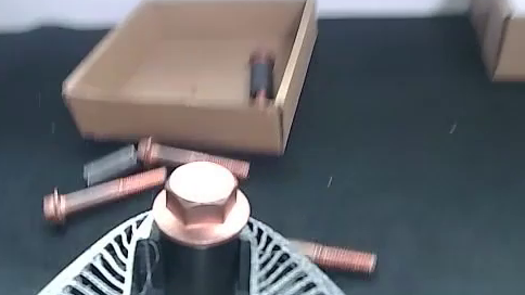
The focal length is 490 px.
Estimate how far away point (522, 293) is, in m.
0.227
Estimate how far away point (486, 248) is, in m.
0.247
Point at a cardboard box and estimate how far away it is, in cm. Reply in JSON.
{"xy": [165, 77], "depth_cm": 40.0}
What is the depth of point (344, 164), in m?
0.305
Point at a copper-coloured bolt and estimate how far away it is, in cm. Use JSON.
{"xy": [59, 205], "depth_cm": 29.0}
